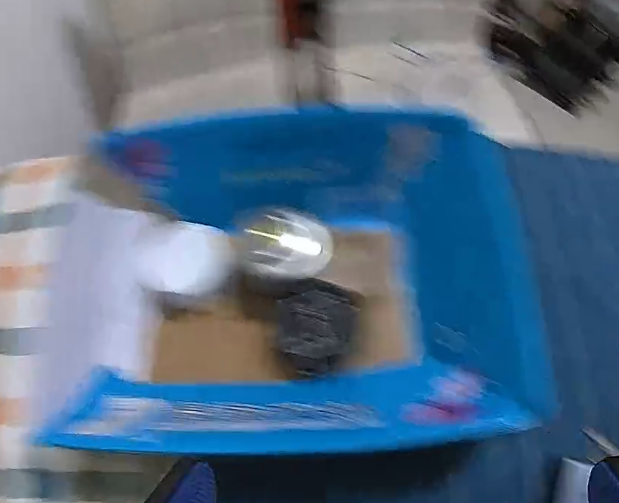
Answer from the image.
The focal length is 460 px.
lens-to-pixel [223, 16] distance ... 36.5 in
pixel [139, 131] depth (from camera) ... 13.9 in
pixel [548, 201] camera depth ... 16.8 in
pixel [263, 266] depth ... 13.8 in
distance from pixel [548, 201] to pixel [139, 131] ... 15.7 in
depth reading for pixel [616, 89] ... 63.3 in
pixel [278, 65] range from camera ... 40.1 in
